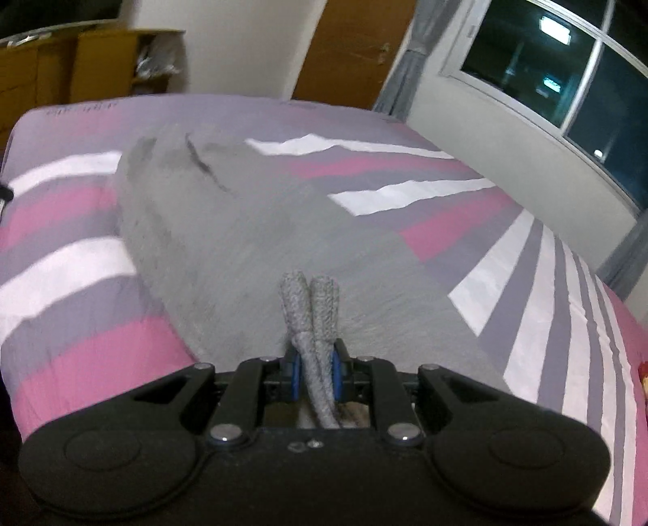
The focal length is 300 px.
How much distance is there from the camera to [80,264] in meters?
0.175

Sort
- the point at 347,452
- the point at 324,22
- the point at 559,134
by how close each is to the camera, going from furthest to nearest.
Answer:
the point at 324,22 → the point at 559,134 → the point at 347,452

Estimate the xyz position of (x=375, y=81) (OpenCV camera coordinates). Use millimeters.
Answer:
(392, -1366, 1759)

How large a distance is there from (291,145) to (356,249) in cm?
30.9

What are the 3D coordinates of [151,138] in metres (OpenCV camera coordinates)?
(-0.218, -0.178, 0.316)

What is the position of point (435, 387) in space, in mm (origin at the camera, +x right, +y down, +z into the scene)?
(33, 32, 77)

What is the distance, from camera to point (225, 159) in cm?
34.7

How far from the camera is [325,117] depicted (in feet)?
2.512

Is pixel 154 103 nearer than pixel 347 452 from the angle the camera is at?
No

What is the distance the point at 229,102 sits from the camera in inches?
24.10

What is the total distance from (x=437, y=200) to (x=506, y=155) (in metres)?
1.393

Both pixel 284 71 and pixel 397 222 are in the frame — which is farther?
pixel 284 71

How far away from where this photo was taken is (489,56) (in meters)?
1.282

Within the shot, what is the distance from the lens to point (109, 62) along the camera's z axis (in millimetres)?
936

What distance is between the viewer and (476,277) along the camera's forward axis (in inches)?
14.27

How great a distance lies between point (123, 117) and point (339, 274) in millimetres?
506

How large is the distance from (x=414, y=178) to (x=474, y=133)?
135.9cm

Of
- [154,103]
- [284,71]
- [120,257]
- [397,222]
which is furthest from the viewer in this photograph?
[284,71]

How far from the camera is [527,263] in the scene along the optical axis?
48.9 cm

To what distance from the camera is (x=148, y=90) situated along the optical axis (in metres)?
1.312

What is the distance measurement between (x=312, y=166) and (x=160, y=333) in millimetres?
369

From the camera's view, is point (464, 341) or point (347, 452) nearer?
point (347, 452)

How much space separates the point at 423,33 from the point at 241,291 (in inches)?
78.64
